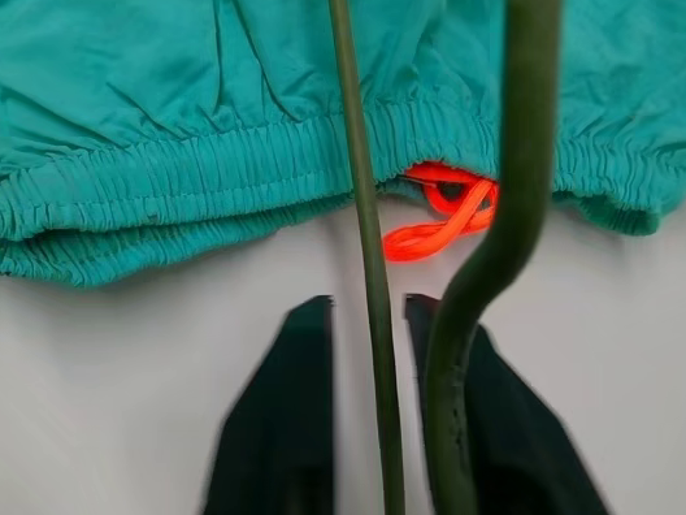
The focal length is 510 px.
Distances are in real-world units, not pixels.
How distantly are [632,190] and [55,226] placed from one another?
0.557 feet

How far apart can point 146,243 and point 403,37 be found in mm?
95

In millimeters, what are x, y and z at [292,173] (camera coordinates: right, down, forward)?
(-14, -23, 143)

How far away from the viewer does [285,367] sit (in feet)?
0.244

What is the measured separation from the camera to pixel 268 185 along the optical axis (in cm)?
14.1

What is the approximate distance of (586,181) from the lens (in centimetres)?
16.4

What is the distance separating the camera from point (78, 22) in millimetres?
140

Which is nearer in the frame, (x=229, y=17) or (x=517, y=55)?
(x=517, y=55)

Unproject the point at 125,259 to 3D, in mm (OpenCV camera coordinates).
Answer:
(-56, 1, 129)

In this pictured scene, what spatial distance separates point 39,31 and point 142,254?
0.233 ft

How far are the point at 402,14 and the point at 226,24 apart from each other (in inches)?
2.05

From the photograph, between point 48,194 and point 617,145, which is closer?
point 48,194

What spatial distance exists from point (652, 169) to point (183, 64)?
15.2cm

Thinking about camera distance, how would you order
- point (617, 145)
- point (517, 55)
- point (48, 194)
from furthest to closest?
point (617, 145) → point (48, 194) → point (517, 55)

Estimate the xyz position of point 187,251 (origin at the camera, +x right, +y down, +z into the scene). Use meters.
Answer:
(-0.042, -0.002, 0.137)

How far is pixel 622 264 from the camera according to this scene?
0.188 metres

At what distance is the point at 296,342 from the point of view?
0.079 meters

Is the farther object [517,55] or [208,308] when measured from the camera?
[208,308]

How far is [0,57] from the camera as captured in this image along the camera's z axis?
5.27 inches

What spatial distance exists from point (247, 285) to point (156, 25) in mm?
79

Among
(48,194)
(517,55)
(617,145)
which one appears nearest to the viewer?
(517,55)

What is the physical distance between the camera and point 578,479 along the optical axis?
0.063 meters

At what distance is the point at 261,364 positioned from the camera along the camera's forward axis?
75mm
